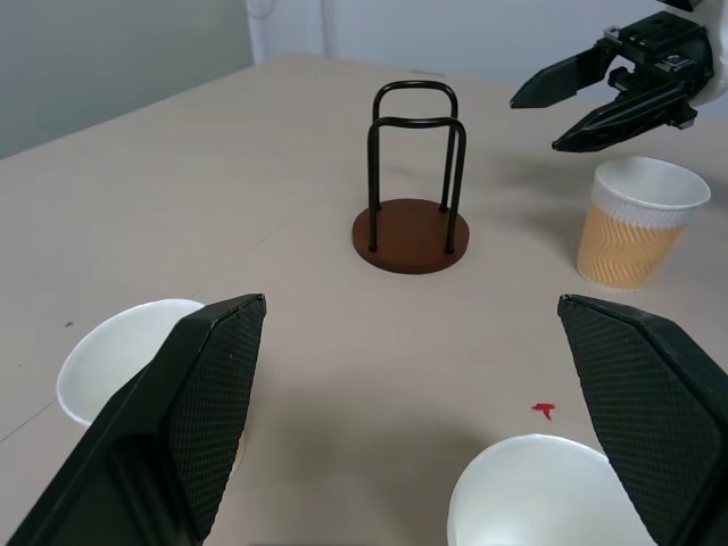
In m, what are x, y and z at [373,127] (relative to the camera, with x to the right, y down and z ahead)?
(0.007, -0.105, 0.318)

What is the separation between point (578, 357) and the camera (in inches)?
3.74

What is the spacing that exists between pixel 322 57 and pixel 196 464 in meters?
0.907

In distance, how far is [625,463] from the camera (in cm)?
7.8

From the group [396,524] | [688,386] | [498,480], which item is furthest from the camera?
[396,524]

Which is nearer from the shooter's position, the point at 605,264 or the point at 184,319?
the point at 184,319

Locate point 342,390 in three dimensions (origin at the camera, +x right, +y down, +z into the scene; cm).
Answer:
(-1.4, 7.5, 28.7)

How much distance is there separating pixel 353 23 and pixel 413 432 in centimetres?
96.6

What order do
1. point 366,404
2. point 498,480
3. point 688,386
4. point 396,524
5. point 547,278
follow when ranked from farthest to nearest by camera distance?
1. point 547,278
2. point 366,404
3. point 396,524
4. point 498,480
5. point 688,386

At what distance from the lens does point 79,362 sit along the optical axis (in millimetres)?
206

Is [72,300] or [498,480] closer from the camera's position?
[498,480]

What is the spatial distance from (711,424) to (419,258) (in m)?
0.314

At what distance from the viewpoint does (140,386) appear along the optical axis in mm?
63

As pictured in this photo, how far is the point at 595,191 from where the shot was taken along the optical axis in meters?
0.319

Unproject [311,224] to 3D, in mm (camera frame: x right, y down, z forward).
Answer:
(-51, -48, 427)

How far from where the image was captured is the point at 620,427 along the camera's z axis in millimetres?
79

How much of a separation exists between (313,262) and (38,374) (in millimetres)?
215

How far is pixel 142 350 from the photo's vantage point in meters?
0.237

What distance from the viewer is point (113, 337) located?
0.737 ft

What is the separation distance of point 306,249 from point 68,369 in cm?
22.4

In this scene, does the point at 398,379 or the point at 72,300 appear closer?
the point at 398,379

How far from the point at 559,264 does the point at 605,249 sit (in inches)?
1.85

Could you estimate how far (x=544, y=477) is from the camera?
17.5cm
